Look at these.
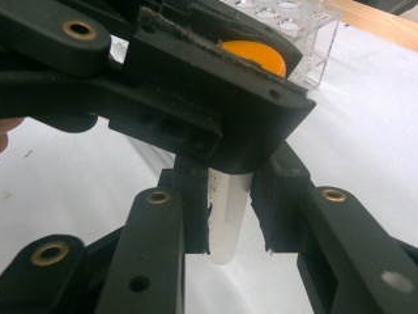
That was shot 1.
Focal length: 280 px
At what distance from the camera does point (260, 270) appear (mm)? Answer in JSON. {"estimate_mm": 169}
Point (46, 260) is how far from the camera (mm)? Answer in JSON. {"estimate_mm": 56}
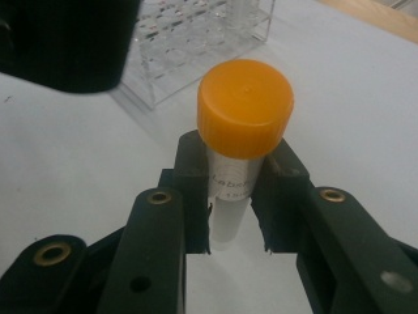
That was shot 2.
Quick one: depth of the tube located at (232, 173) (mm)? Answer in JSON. {"estimate_mm": 80}
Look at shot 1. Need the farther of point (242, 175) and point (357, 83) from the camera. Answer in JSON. {"estimate": "point (357, 83)"}
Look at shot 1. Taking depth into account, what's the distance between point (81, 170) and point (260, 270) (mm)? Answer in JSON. {"estimate_mm": 153}
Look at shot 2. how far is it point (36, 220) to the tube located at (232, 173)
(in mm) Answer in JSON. {"estimate_mm": 174}
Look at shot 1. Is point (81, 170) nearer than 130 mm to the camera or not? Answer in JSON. {"estimate": false}
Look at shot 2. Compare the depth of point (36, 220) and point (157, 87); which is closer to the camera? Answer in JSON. {"estimate": "point (36, 220)"}
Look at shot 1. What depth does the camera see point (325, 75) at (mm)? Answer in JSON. {"estimate_mm": 279}
